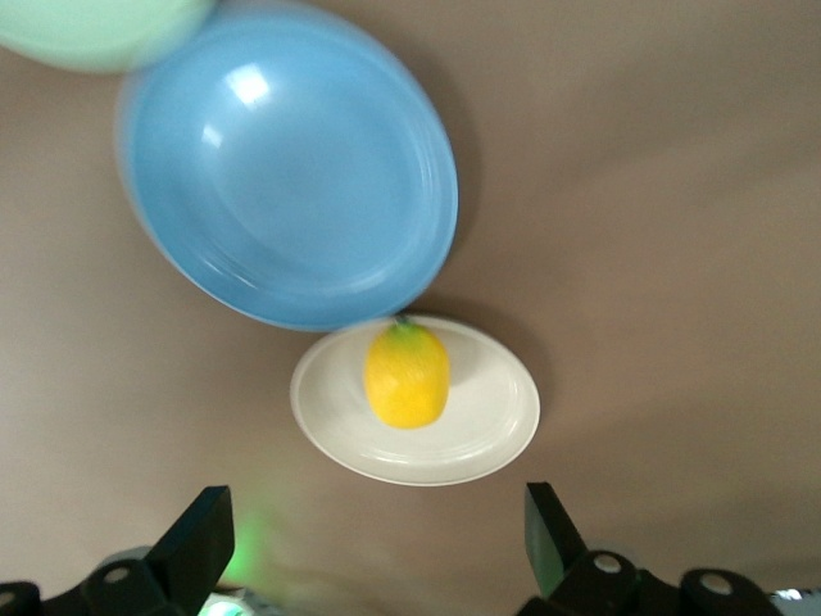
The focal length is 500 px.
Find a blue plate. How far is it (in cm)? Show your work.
Pixel: (289, 168)
Endpoints: (191, 39), (399, 309)
Apparent span = √((399 − 191)² + (309 − 39)²) = 341 px
True span ≈ 18.9 cm
Distance from the camera = focal length × true span / apparent span = 500 × 18.9 / 341 = 27.7 cm
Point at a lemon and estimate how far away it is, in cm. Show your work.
Pixel: (407, 376)
Endpoints: (406, 318), (406, 429)
Apparent span = 429 − 318 = 111 px
True span ≈ 7.6 cm
Distance from the camera = focal length × true span / apparent span = 500 × 7.6 / 111 = 34.2 cm
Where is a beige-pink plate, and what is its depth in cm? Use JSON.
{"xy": [494, 419], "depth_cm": 40.3}
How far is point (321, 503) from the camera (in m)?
0.517
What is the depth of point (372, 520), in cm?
52.7
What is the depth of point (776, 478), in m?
0.437
